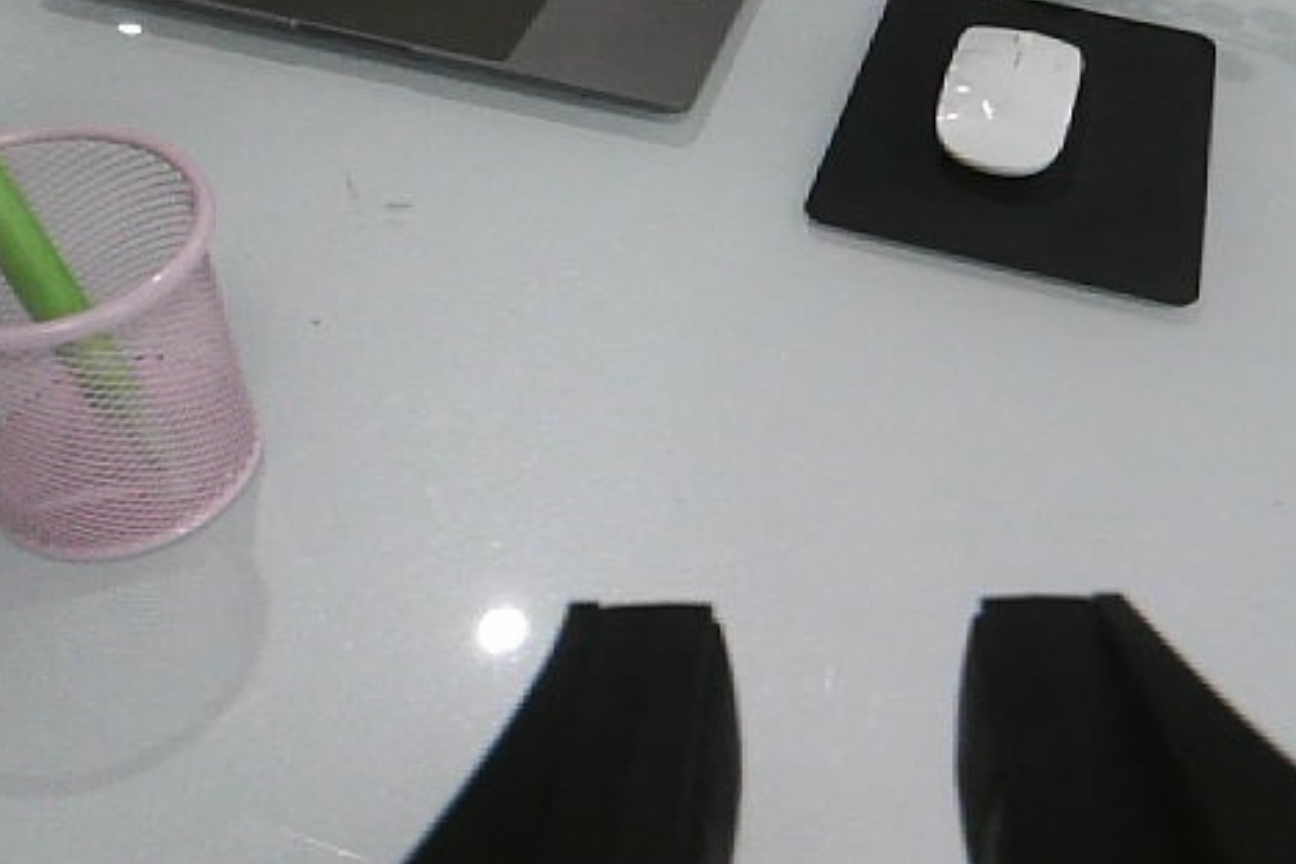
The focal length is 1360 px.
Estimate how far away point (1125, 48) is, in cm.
67.5
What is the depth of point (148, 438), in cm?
39.2
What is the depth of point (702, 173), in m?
0.58
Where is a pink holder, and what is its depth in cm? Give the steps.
Location: (101, 422)
Edge pixels: (41, 134), (125, 552)
Span in the image = √((125 - 41)² + (552 - 134)²) = 426 px
Real span ≈ 12.6 cm
Distance = focal length × real span / span in the image = 1360 × 12.6 / 426 = 40.2 cm
